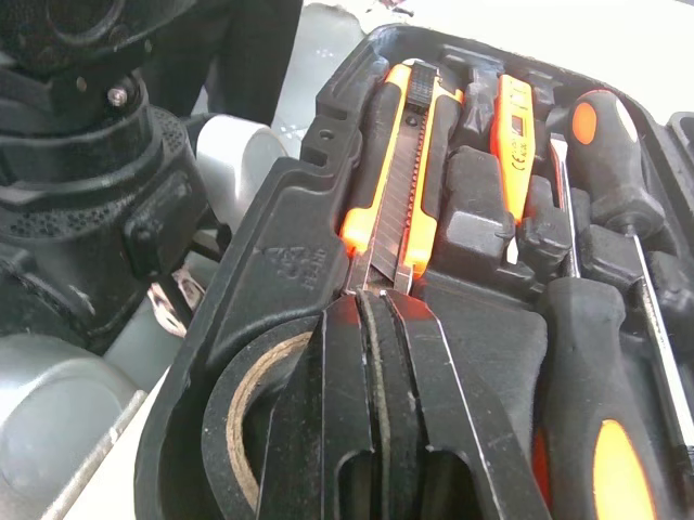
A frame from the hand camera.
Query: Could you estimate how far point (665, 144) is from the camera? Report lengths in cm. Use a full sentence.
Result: Point (665, 144) lies at roughly 19.3 centimeters from the camera.
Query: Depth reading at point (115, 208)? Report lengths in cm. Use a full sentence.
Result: The estimated depth of point (115, 208) from the camera is 21.3 centimeters.
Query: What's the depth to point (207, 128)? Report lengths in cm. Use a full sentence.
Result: The photo places point (207, 128) at a depth of 34.8 centimeters.
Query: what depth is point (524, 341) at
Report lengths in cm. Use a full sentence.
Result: Relative to the camera, point (524, 341) sits at a depth of 11.0 centimeters.
